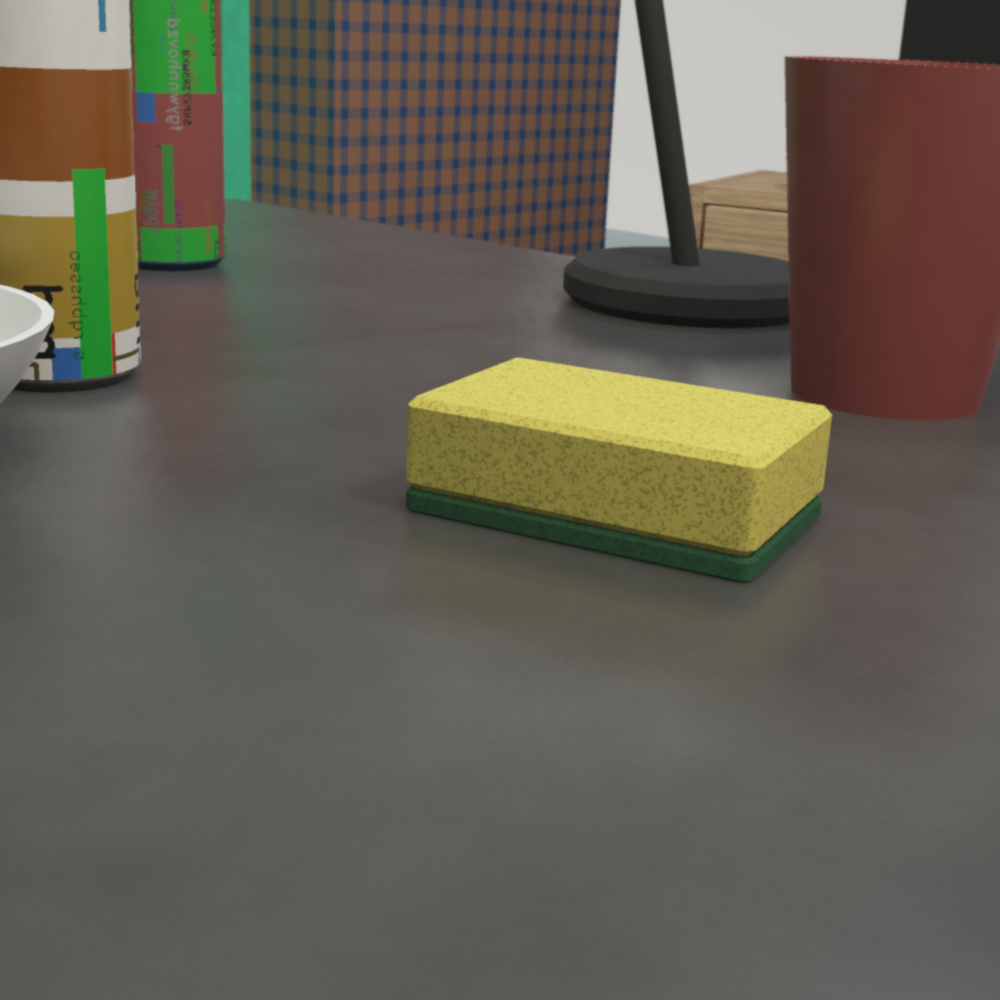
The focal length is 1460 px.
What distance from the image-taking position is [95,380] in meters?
0.461

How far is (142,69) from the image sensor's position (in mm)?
645

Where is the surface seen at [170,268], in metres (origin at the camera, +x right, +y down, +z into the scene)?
(-0.153, -0.107, 0.676)

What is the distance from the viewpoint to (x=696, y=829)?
226 millimetres

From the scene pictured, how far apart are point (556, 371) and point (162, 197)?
0.338 metres

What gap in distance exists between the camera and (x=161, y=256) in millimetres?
671

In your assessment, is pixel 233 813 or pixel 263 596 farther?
pixel 263 596

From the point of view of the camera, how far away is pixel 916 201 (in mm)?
445

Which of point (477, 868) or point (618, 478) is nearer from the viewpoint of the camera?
point (477, 868)

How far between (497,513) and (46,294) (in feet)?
0.590

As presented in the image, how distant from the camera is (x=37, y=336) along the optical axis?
0.364m

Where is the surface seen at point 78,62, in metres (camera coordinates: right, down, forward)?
(-0.124, -0.129, 0.430)

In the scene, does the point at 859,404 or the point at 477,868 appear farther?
the point at 859,404

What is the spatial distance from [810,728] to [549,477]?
4.07 inches

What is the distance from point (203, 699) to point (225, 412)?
19.8cm

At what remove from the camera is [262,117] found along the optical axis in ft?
5.288

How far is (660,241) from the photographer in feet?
18.709
